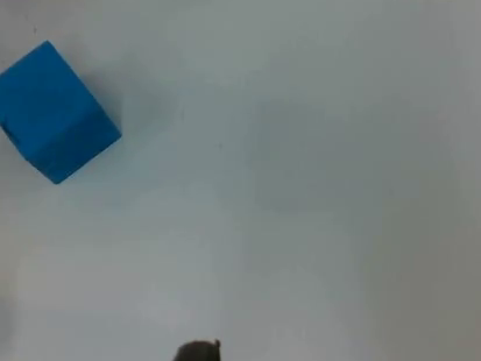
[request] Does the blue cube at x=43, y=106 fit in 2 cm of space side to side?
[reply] no
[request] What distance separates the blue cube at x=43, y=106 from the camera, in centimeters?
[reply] About 38.0 cm from the camera.
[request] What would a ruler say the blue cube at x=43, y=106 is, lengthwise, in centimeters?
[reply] I'd say 6.7 cm.
